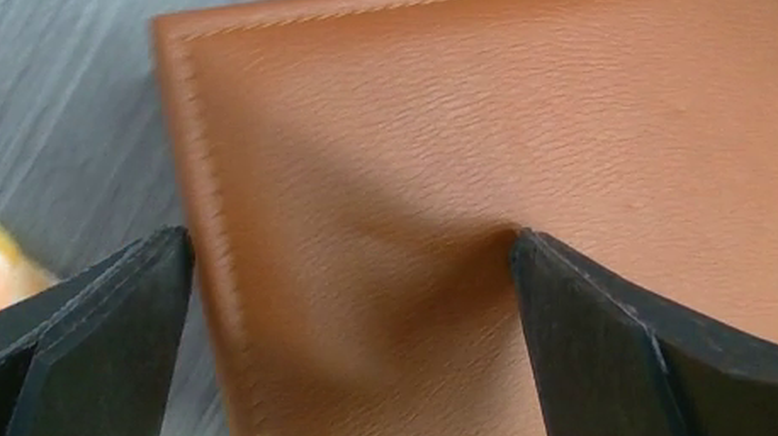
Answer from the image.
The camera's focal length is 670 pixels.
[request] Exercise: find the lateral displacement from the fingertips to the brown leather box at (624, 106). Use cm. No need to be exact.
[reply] right: 6 centimeters
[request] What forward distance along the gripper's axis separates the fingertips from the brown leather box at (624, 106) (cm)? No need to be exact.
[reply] 3 centimeters
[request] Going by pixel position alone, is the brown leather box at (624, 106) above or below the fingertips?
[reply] above
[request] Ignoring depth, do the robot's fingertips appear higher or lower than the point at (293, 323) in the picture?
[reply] higher
